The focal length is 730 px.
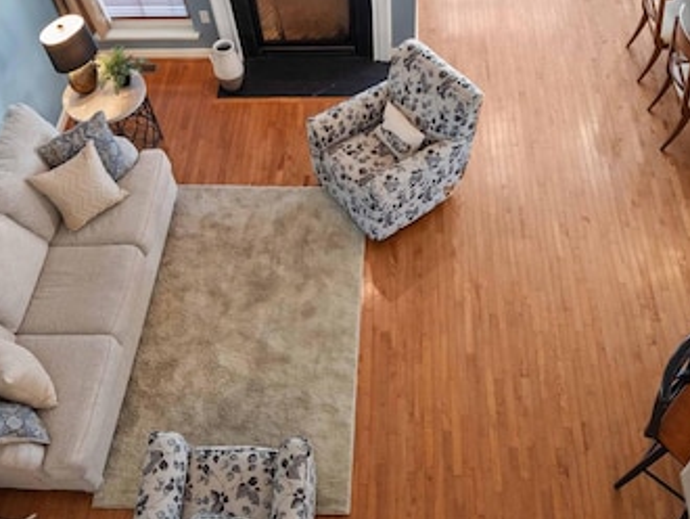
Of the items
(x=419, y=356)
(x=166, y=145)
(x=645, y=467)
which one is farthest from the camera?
(x=166, y=145)

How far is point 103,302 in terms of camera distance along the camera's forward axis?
4.01m

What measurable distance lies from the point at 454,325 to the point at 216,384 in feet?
4.53

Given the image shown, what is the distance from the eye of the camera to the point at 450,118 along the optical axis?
4.25 metres

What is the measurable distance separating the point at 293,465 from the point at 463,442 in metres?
0.97

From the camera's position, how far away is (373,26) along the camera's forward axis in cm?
529

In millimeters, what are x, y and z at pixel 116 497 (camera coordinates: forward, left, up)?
(3833, 1137, -1173)

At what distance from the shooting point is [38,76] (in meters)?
5.19

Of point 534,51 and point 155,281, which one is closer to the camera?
point 155,281

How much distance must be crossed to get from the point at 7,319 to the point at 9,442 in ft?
2.37

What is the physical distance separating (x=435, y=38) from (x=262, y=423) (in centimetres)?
333

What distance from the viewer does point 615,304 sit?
13.9 feet

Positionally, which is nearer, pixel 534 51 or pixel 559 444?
pixel 559 444

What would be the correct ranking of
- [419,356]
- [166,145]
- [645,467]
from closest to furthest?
[645,467]
[419,356]
[166,145]

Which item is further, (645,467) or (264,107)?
(264,107)

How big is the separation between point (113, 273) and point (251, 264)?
838 millimetres

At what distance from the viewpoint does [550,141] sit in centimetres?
497

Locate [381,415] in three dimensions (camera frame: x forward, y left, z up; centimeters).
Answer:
(398, -20, -82)

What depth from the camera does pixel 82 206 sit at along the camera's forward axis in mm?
4234

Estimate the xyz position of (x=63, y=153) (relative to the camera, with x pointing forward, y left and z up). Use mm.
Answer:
(4317, 1637, 628)

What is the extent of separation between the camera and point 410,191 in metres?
4.28

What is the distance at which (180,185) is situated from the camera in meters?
5.02

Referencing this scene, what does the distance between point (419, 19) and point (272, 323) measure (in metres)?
2.95
